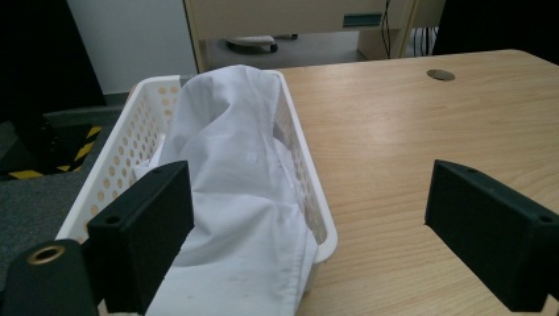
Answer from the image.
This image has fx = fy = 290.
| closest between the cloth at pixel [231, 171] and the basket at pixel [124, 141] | cloth |
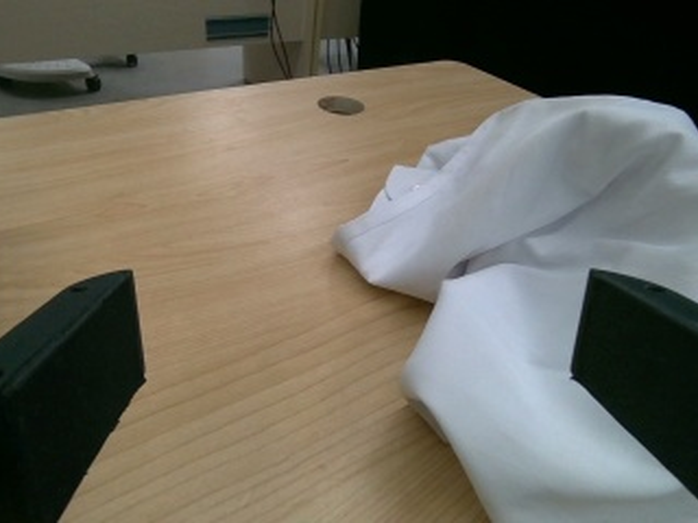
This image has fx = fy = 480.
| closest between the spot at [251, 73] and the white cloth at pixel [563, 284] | white cloth at pixel [563, 284] |
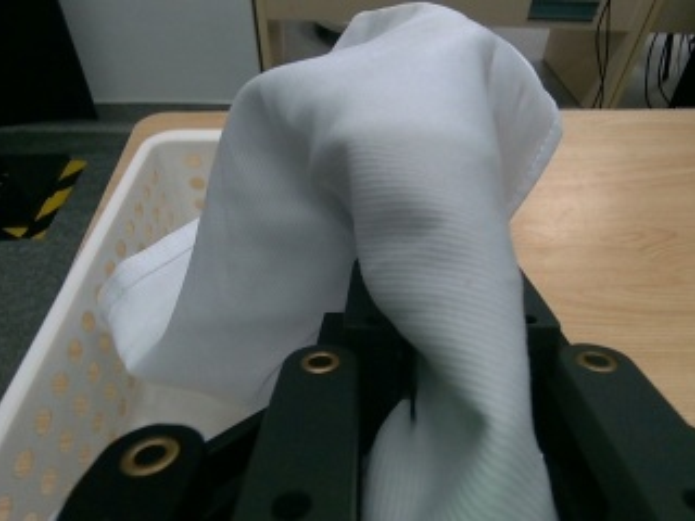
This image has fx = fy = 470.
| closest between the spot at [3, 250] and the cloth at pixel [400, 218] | cloth at pixel [400, 218] |
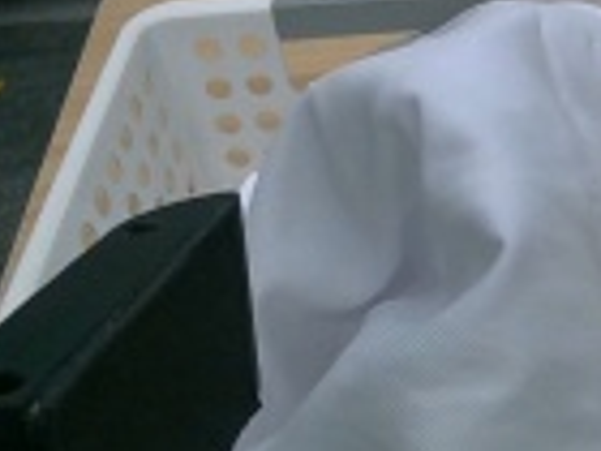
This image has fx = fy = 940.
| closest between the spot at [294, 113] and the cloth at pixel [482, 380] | cloth at pixel [482, 380] |
